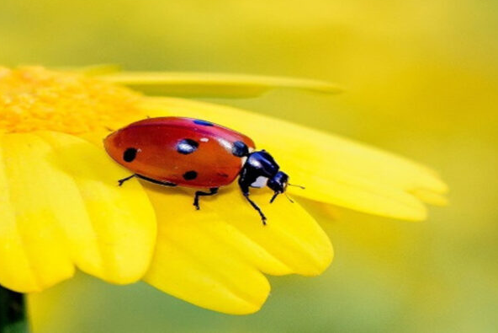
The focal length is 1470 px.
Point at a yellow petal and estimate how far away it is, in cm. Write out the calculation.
Position in the image: (325, 161)
Opposite edges: (149, 98), (439, 201)
Size in the image = √((439 - 149)² + (201 - 98)²) = 308 px
Physical size ≈ 1.1 cm
Depth = focal length × physical size / size in the image = 1470 × 1.1 / 308 = 5.3 cm
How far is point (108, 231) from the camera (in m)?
0.045
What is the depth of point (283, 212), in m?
0.048
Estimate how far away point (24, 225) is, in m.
0.045
